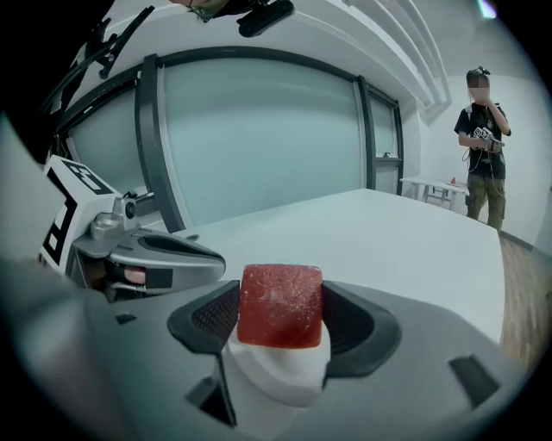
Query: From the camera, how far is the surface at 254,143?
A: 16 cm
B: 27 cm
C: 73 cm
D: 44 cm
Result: C
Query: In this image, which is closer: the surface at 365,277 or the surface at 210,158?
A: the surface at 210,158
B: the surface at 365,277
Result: B
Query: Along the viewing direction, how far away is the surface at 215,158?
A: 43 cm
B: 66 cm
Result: B
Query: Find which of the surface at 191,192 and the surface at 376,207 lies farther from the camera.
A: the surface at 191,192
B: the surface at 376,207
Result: A
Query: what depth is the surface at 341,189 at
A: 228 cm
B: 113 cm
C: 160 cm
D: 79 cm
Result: B
